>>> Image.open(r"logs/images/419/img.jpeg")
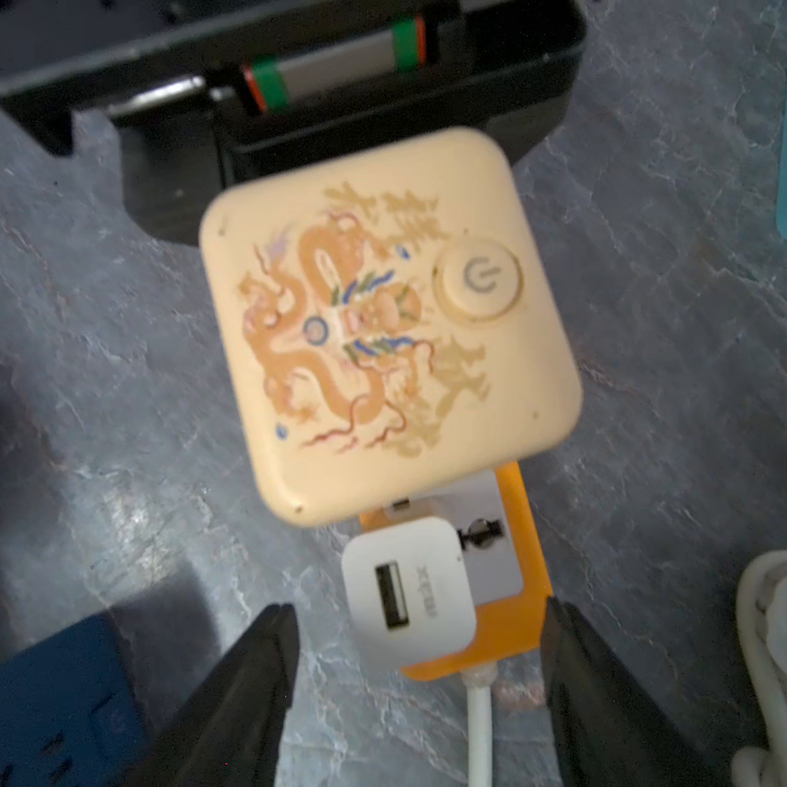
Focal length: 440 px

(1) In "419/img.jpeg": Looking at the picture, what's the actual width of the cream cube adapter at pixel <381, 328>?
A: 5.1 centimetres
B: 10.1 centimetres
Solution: A
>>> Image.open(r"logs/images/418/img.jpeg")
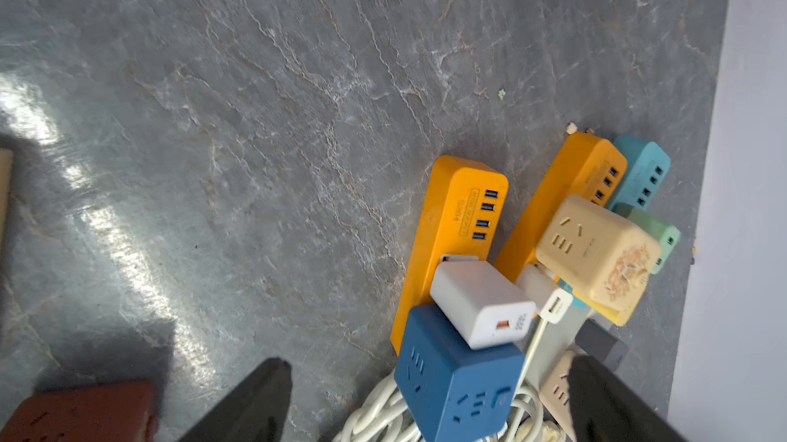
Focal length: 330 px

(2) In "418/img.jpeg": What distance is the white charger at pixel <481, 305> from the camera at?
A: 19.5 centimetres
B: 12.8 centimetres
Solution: A
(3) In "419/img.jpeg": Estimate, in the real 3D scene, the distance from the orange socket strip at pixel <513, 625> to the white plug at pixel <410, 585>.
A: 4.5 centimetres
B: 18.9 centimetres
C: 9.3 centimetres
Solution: A
